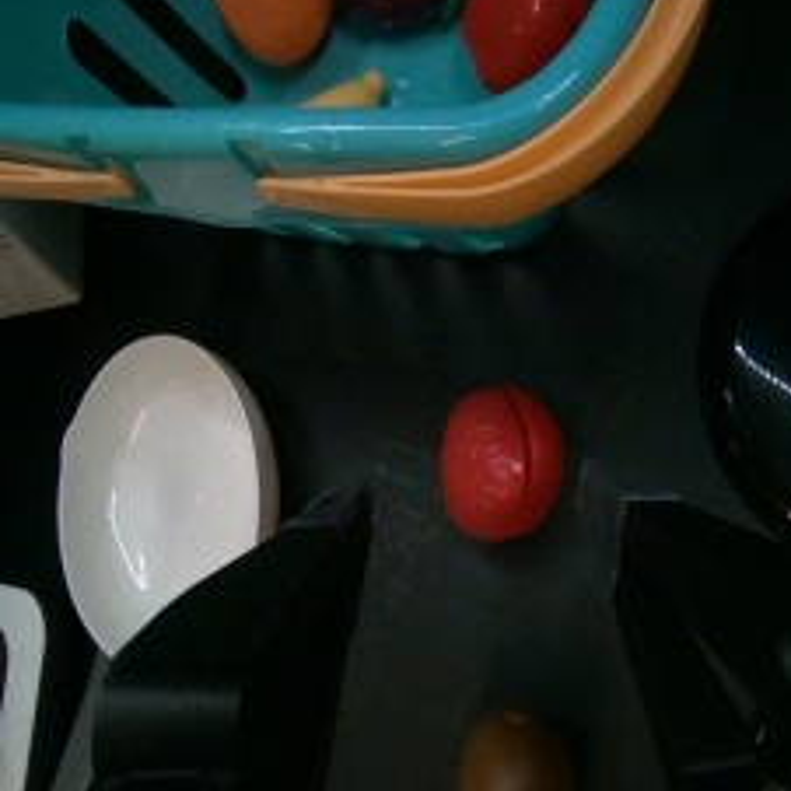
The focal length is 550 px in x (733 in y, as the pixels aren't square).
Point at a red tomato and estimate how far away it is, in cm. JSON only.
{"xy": [498, 463], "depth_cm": 19.2}
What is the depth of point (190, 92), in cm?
28.3
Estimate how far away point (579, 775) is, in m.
0.209
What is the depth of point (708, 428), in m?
0.212
